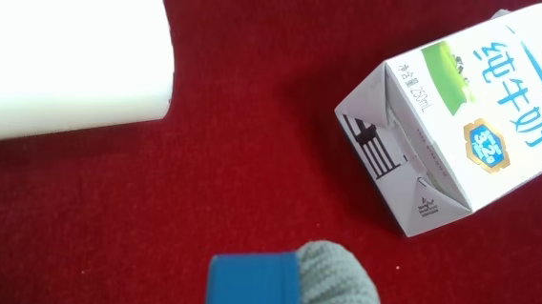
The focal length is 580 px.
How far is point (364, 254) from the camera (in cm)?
23.3
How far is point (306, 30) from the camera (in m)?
0.26
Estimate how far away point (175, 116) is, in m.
0.22
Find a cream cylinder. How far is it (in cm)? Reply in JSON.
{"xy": [58, 63], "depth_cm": 16.7}
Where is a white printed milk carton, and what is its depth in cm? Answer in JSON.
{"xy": [459, 115], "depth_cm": 21.5}
